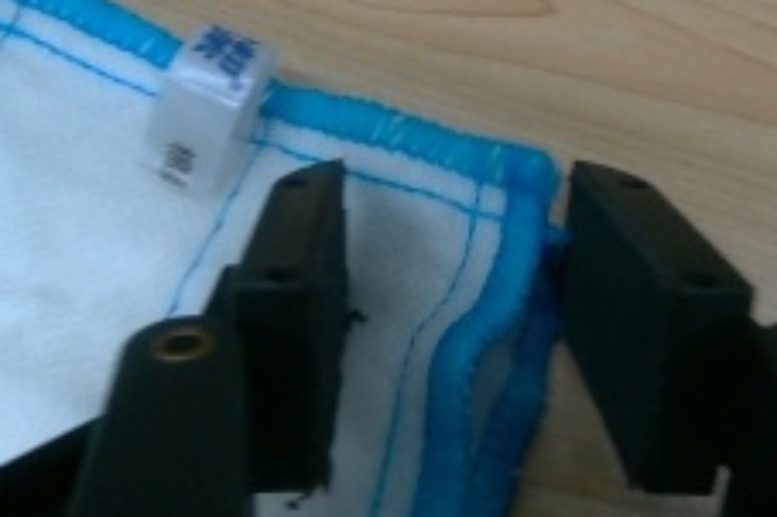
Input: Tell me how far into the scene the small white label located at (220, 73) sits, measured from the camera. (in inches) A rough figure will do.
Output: 4 in from the camera.
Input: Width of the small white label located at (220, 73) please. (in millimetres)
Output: About 12 mm across.
